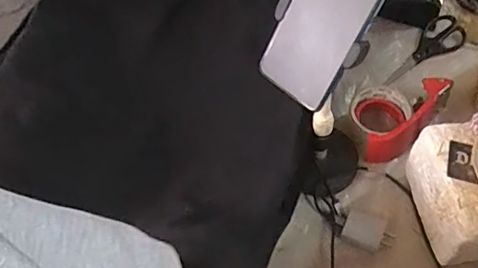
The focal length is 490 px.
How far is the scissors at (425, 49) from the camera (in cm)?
79.2
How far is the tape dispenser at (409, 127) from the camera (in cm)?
69.9
